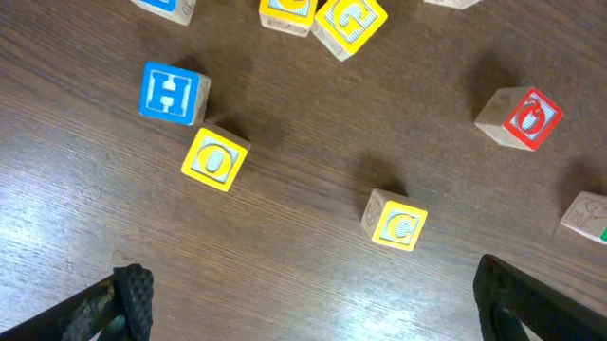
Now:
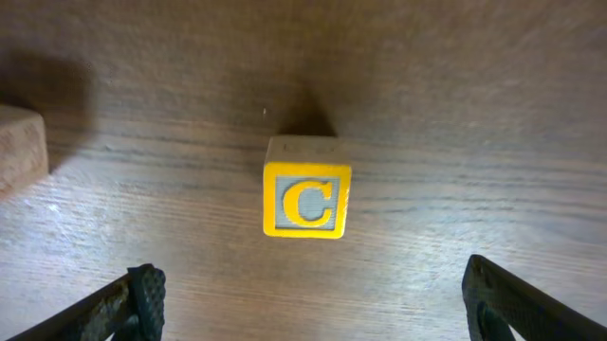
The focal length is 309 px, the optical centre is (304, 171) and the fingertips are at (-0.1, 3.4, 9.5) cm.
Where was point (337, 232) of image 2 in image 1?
[409, 247]
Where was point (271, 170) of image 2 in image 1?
[390, 205]
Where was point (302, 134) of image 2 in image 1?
[392, 192]
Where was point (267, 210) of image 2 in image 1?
[379, 226]
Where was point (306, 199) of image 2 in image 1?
[401, 225]
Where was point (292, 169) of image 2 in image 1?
[400, 207]
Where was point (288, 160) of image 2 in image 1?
[398, 202]
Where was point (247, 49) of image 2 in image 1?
[378, 140]
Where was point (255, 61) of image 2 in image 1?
[380, 146]
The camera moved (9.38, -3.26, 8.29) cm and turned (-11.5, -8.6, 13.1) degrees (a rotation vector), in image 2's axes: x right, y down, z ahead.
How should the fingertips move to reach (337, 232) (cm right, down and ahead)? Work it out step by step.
Same point in image 1: (409, 247)
Lens distortion: small
Without the rotation = (409, 247) rotated by (11.5, 8.6, -13.1) degrees = (469, 155)
Disparity in x = 469 - 337 = 132 px
Pixels from centre = 469 - 304 = 165 px
Depth = (focal length * move right - pixels from centre * move ahead) / disparity = (309 * 9.38 - 165 * 8.29) / 132 = (2898.42 - 1367.85) / 132 = 1530.57 / 132 = 11.6 cm
Right of the camera = (x - centre x) * depth / focal length = (337 - 304) * 11.6 / 309 = 1.2 cm
Down from the camera = (y - centre y) * depth / focal length = (232 - 171) * 11.6 / 309 = 2.3 cm
From the fingertips = (right, down, depth) - fingertips = (1.2, 2.3, 11.6) - (-0.1, 3.4, 9.5) = (1.3, -1.1, 2.1) cm
Between the fingers? no
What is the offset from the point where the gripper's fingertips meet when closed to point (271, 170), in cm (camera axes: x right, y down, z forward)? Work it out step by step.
Same point in image 1: (390, 205)
Lens distortion: small
Without the rotation = (390, 205) rotated by (11.5, 8.6, -13.1) degrees = (441, 116)
Disparity in x = 441 - 271 = 170 px
Pixels from centre = 441 - 304 = 137 px
Depth = (focal length * move right - pixels from centre * move ahead) / disparity = (309 * 9.38 - 137 * 8.29) / 170 = (2898.42 - 1135.73) / 170 = 1762.69 / 170 = 10.4 cm
Right of the camera = (x - centre x) * depth / focal length = (271 - 304) * 10.4 / 309 = -1.1 cm
Down from the camera = (y - centre y) * depth / focal length = (170 - 171) * 10.4 / 309 = 0.0 cm
From the fingertips = (right, down, depth) - fingertips = (-1.1, 0.0, 10.4) - (-0.1, 3.4, 9.5) = (-1.0, -3.4, 0.9) cm
Between the fingers? no
